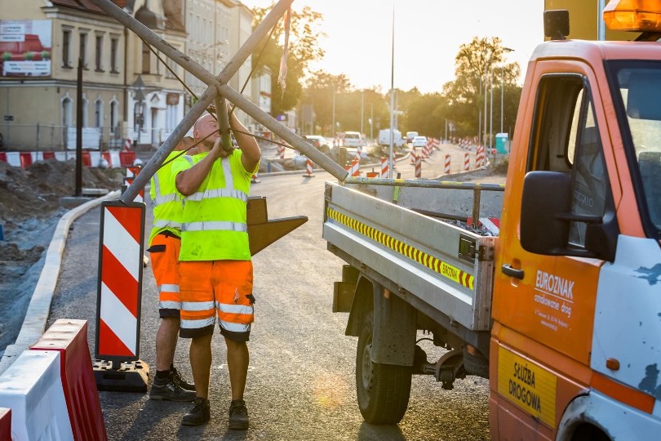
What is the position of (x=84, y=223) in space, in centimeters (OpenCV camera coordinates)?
(-476, 6, 2202)

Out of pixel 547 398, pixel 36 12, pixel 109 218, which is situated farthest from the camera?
pixel 36 12

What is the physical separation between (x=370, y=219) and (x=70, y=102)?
218 ft

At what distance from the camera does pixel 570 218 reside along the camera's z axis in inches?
146

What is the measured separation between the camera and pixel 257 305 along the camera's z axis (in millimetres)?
11953

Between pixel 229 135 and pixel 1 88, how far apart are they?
66.0 meters

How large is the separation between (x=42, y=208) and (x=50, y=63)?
43510mm

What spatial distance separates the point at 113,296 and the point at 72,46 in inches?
2578

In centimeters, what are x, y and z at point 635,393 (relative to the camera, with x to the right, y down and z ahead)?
(93, 53, 348)

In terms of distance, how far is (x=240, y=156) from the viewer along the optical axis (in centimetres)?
724

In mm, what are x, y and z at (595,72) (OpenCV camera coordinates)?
(957, -535, 4118)

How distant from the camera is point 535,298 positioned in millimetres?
4252

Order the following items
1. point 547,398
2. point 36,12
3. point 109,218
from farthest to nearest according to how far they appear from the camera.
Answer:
point 36,12, point 109,218, point 547,398

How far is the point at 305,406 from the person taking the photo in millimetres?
7478

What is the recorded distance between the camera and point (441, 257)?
211 inches

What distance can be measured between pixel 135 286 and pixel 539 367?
4512 millimetres

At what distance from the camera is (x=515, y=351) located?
4475mm

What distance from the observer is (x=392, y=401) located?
6842mm

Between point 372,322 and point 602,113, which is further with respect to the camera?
point 372,322

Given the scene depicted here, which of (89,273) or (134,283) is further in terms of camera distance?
(89,273)

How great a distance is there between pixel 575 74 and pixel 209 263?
3.37m

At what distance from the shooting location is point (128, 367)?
823 cm

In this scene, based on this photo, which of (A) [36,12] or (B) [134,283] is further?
(A) [36,12]
